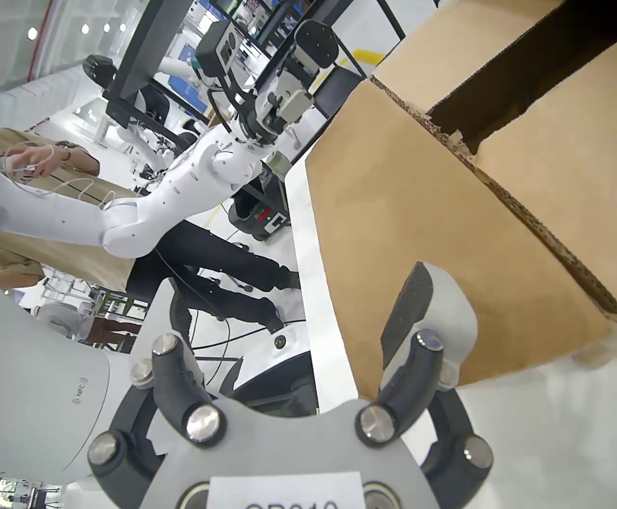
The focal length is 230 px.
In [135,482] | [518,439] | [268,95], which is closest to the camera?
[135,482]

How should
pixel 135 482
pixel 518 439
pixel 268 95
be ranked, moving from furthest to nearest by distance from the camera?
1. pixel 268 95
2. pixel 518 439
3. pixel 135 482

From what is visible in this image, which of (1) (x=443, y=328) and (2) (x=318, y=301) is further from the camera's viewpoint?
(2) (x=318, y=301)

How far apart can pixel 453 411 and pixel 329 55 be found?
0.38 metres

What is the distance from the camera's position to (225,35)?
0.28m

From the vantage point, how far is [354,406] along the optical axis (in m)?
0.07

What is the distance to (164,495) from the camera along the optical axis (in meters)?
0.06

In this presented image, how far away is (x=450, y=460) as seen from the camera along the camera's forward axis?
0.211ft

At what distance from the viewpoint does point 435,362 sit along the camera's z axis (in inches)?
2.68

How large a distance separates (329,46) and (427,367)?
37.4 centimetres

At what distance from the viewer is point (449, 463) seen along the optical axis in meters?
0.06

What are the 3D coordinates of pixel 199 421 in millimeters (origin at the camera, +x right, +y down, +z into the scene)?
(-27, 43, 62)

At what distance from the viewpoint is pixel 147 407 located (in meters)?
0.08

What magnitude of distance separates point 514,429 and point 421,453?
0.310 ft

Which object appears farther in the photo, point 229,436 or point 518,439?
point 518,439

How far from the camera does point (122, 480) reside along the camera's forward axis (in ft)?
0.20

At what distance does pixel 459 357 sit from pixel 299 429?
0.184 feet

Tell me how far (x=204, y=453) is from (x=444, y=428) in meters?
0.07

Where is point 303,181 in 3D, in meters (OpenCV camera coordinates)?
(0.005, -0.195, 0.583)

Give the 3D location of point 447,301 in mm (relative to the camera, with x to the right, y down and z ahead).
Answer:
(50, 14, 80)

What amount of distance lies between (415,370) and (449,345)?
0.71 inches

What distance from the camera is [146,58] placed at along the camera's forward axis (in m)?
0.61

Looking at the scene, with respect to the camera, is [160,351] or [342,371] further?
[342,371]
